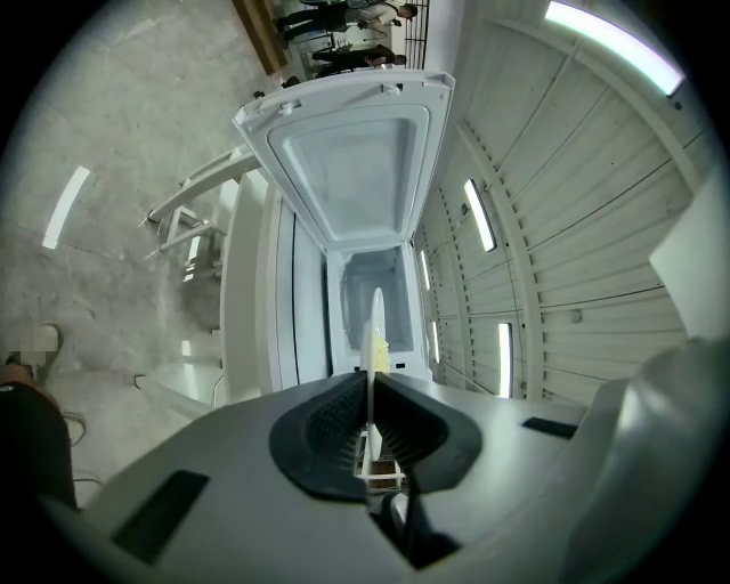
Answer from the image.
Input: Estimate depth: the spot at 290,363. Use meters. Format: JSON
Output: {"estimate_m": 0.246}
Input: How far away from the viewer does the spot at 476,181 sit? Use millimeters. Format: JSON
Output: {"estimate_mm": 2187}
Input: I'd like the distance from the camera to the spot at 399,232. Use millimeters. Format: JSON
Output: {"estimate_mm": 385}
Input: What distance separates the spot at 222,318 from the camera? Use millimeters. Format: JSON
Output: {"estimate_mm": 316}
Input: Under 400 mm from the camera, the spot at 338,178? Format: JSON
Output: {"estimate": true}
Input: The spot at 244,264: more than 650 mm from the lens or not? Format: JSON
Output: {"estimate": false}
